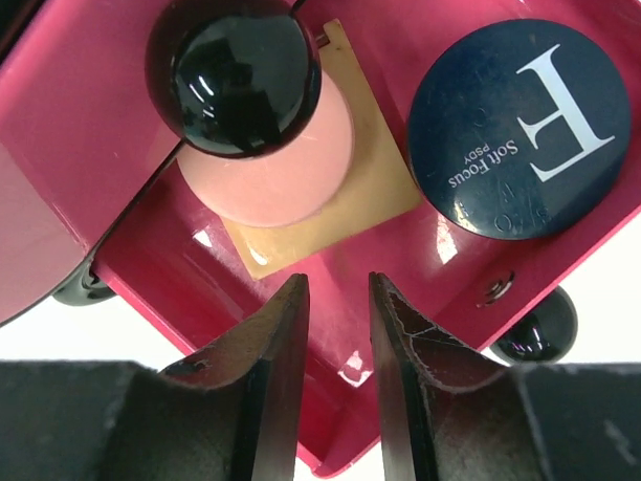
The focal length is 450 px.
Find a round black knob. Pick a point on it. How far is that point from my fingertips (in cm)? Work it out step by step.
Where the fingertips would meet: pixel (336, 282), depth ≈ 15.0 cm
Round black knob: pixel (234, 74), depth ≈ 7.1 cm
Ahead = object depth − fingertip depth = 7.1 − 15.0 = -7.9 cm
Right of the fingertips ≈ -1.5 cm
Down from the fingertips ≈ -4.1 cm
Total distance = √(ahead² + right² + down²) = √((-7.9)² + (-1.5)² + (-4.1)²) = 9.0 cm
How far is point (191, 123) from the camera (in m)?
0.075
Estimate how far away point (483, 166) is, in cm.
13.3
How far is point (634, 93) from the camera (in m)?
0.145
